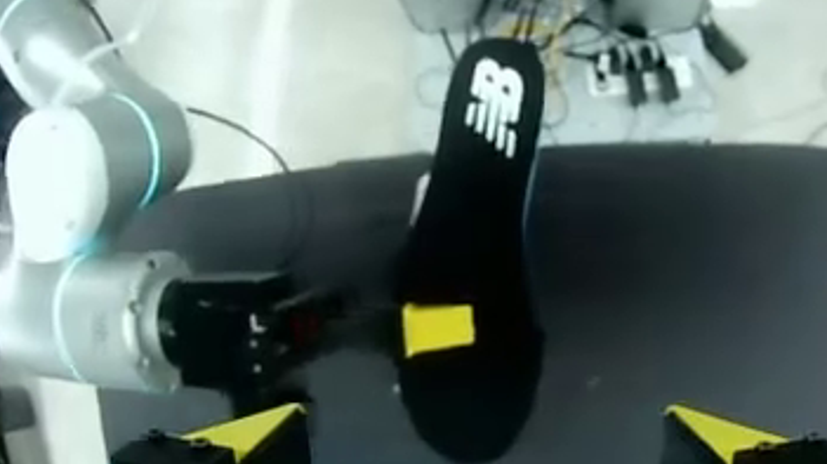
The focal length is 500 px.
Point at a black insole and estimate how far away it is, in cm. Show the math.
Position in the image: (470, 396)
Edge pixels: (404, 252), (524, 252)
Span in pixels = 524 - 404 = 120 px
Physical span ≈ 6.9 cm
Distance = focal length · physical span / span in pixels = 500 · 6.9 / 120 = 28.8 cm
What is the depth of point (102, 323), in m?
0.247
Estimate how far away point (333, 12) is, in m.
1.521
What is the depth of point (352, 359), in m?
0.570
